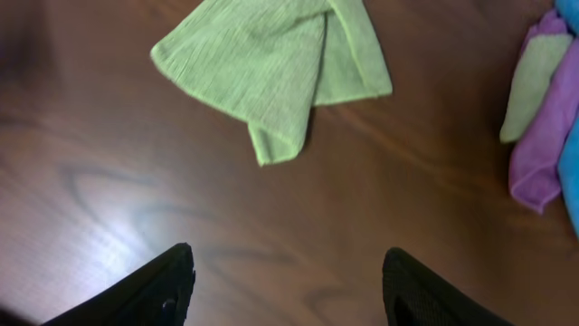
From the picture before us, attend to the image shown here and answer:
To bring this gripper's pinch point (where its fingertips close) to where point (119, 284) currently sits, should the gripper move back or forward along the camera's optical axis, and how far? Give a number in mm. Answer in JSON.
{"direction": "back", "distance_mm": 29}

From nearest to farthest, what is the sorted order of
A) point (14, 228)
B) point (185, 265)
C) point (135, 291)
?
1. point (135, 291)
2. point (185, 265)
3. point (14, 228)

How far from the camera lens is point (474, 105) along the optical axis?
39.9cm

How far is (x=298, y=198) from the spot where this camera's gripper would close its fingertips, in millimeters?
274

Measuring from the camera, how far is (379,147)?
15.07 inches

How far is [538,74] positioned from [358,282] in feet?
1.118

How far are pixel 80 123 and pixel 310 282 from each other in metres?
0.340

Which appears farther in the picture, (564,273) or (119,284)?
(564,273)

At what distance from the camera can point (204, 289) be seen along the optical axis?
0.351 m

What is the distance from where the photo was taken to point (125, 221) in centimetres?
34.8

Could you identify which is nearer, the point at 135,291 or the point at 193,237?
the point at 135,291

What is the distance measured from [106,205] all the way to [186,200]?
94 mm

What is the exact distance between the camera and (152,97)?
360 millimetres

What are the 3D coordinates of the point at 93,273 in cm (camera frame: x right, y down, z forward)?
(-22.7, 13.2, 34.1)

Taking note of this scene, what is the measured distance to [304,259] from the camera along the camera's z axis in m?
0.364

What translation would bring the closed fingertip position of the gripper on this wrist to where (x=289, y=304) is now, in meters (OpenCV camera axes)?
(0.003, 0.140, 0.264)

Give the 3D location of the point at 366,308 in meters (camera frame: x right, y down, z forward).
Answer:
(0.100, 0.184, 0.367)

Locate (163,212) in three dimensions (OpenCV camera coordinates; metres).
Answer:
(-0.149, 0.061, 0.353)

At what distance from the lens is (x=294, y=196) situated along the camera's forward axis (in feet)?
1.207

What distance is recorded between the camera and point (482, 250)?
386 mm

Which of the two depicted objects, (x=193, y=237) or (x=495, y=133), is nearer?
(x=193, y=237)

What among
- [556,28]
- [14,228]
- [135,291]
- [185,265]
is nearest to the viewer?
[135,291]

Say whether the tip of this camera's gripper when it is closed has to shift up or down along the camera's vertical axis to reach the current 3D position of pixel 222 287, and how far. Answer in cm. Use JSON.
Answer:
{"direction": "down", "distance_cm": 11.7}

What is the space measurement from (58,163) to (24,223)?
0.253ft

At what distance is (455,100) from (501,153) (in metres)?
0.096

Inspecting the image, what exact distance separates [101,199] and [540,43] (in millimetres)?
570

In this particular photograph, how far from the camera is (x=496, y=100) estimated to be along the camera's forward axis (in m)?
0.403
